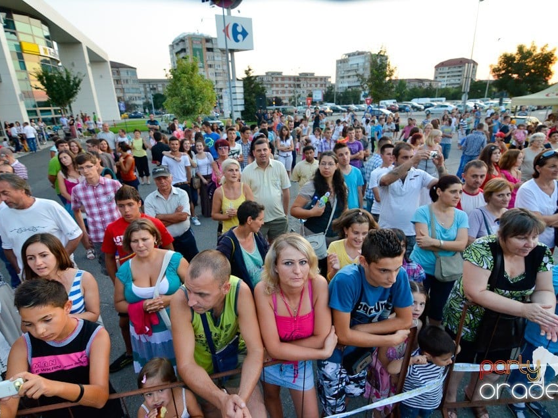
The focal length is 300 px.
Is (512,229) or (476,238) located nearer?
(512,229)

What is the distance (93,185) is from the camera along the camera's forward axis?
3.82m

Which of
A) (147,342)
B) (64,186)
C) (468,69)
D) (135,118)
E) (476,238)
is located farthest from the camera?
(135,118)

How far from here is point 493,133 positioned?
45.2ft

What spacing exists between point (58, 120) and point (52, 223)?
112 feet

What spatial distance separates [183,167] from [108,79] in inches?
1916

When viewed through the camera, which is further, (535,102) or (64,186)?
(535,102)

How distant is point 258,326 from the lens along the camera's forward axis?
1.92 metres

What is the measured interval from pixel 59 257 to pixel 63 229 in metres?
1.05

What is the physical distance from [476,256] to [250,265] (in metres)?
1.84

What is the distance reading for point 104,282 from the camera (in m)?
4.63

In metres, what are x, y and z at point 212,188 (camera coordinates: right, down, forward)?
(-1.55, -0.47, 6.84)

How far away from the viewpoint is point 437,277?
2.87 meters

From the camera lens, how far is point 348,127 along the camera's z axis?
24.4 feet

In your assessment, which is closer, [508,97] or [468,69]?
[468,69]

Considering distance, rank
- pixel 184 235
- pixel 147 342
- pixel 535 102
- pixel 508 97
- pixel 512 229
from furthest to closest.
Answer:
1. pixel 508 97
2. pixel 535 102
3. pixel 184 235
4. pixel 147 342
5. pixel 512 229

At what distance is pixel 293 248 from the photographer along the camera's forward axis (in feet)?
6.31

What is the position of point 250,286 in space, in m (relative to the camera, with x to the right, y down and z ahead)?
(-0.28, 0.76, 2.89)

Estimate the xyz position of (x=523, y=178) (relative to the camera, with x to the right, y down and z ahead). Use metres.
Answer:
(4.88, -0.61, 5.90)

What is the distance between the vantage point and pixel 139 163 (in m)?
9.65

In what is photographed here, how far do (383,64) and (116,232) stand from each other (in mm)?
25456

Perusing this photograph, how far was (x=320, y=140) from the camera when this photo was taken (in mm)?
10191

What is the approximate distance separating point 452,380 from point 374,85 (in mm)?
24887
